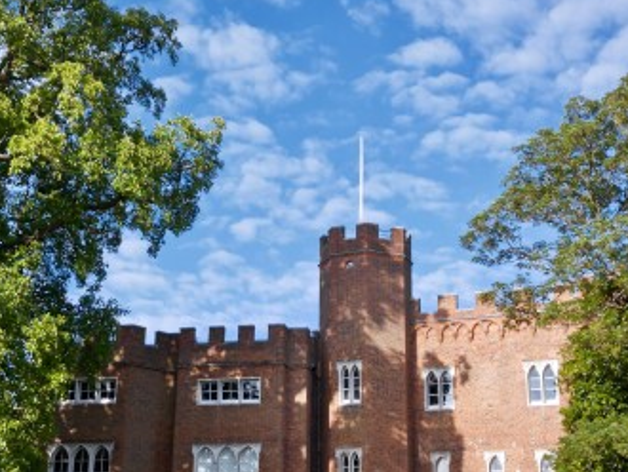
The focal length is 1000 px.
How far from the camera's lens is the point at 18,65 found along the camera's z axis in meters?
24.8

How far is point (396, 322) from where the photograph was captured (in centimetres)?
3405

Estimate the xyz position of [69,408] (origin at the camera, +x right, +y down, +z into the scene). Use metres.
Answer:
(-8.40, 5.92, 33.93)

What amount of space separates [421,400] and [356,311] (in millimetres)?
3705

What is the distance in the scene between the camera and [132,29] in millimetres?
27526

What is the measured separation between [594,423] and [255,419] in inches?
509

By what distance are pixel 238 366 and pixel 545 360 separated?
10165 millimetres

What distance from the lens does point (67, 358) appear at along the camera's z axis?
23543 millimetres

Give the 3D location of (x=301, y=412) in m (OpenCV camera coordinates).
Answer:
(-0.43, 5.91, 33.61)

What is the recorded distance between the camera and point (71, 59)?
25.4 metres

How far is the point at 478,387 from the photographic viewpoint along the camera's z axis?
110 ft

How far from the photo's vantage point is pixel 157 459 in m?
34.0

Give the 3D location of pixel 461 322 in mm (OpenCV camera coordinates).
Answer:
(4951, 2930, 34185)

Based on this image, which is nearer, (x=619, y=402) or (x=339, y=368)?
(x=619, y=402)

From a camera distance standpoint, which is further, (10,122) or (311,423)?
(311,423)

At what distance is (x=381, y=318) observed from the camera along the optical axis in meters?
34.0

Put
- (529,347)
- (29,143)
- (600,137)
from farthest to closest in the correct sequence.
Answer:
(529,347), (600,137), (29,143)

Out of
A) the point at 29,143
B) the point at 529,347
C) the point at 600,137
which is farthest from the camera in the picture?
the point at 529,347

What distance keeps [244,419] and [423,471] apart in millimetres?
6183

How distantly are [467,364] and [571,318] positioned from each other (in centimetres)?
863

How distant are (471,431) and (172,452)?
1014cm

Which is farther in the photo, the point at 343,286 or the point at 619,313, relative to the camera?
the point at 343,286

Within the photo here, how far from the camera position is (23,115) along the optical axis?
2296cm
